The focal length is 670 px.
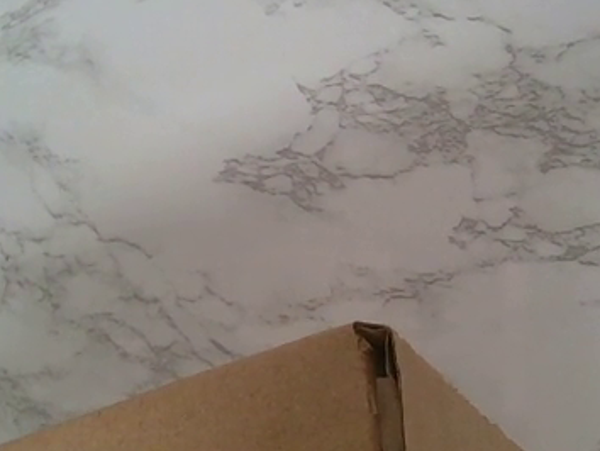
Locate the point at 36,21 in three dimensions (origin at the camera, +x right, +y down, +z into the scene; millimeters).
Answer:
(-157, -122, 412)

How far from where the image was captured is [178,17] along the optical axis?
1.160 feet

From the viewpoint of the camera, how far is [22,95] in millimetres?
399

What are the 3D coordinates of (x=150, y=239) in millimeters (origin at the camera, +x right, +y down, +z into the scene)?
(-71, 7, 323)

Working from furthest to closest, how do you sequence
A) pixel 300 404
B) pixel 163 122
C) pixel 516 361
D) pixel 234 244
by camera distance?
pixel 163 122
pixel 234 244
pixel 516 361
pixel 300 404

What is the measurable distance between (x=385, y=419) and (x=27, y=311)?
1.004 ft

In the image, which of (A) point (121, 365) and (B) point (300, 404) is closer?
(B) point (300, 404)

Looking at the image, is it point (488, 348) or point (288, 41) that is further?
point (288, 41)

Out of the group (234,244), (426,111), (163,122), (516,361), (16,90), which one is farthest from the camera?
(16,90)

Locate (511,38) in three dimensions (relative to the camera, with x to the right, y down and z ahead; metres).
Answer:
(0.083, -0.073, 0.261)

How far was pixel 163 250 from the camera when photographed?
1.042 feet

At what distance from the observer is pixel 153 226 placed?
1.064ft

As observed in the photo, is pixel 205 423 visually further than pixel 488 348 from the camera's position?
No

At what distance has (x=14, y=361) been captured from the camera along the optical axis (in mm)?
346

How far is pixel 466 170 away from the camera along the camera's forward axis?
0.255m

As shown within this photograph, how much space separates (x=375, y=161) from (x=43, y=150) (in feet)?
0.663

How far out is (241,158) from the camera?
30.9cm

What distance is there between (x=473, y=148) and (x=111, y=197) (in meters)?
0.185

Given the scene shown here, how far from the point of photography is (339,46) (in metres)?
0.299

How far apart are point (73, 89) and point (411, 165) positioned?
21.0 cm

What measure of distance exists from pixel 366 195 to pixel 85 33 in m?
0.210

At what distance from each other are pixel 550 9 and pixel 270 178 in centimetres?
13.3

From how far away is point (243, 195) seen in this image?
303mm
